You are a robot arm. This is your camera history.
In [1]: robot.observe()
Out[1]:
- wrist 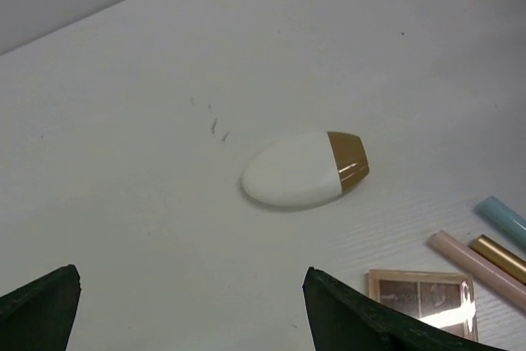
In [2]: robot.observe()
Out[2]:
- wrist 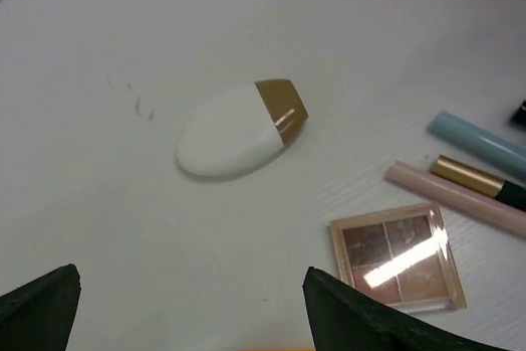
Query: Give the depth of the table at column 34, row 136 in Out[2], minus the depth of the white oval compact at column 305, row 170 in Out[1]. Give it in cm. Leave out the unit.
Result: 5.3
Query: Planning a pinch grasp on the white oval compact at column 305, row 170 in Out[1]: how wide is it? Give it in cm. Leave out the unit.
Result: 6.0
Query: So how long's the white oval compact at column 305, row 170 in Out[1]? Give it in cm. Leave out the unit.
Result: 10.2
